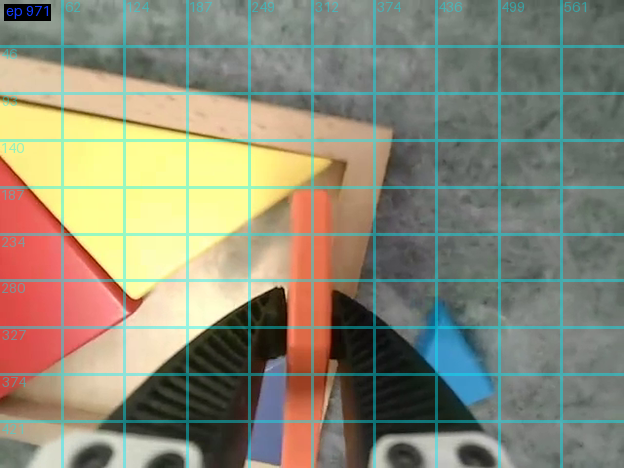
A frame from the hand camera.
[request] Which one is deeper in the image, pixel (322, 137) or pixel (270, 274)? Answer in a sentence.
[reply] The farther one is pixel (270, 274).
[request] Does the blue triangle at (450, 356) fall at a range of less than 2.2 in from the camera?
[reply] no
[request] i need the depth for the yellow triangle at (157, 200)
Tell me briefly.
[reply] Depth: 4.7 in.
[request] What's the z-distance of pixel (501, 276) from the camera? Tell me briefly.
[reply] Around 5.1 in.
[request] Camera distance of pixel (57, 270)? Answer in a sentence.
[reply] Its depth is about 5.0 in.
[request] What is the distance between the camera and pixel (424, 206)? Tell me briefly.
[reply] Somewhere near 5.0 in.
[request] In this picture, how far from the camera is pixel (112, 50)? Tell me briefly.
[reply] Maybe 4.7 in.
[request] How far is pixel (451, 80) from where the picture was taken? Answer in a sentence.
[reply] Pixel (451, 80) sits about 4.5 in away.
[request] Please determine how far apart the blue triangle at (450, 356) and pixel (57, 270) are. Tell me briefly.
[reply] Roughly 4.6 in in a straight line.
